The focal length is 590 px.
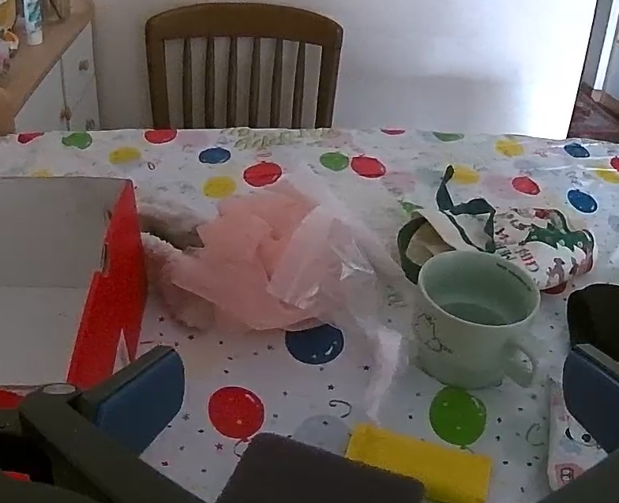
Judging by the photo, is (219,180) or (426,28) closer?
(219,180)

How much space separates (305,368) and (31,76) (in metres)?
0.69

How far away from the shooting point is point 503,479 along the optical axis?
342 millimetres

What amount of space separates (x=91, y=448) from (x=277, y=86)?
1296 millimetres

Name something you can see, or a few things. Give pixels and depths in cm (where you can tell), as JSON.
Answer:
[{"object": "cluttered side cabinet", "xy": [41, 62], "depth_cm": 88.5}, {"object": "Christmas-print cloth bag", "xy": [508, 237], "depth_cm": 51.0}, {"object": "wooden chair", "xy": [243, 71], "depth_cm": 130.1}, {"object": "yellow sponge", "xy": [421, 466], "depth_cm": 34.2}, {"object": "green mug", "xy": [476, 324]}]

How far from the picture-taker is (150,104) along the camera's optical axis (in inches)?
51.45

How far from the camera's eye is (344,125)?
4.784ft

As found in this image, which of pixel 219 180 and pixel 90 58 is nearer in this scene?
pixel 219 180

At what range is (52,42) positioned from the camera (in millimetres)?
987

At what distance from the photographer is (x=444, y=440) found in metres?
0.37

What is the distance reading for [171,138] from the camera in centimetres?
71.9

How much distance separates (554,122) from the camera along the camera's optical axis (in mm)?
1529

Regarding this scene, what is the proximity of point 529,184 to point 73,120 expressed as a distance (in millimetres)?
843

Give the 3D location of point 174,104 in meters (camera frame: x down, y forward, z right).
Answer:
(-0.335, 1.327, -0.318)

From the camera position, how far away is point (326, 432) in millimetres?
379

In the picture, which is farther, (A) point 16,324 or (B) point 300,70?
(B) point 300,70

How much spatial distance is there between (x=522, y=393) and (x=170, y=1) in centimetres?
115.4

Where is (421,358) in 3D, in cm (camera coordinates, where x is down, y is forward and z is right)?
(7.6, 41.0, 7.8)
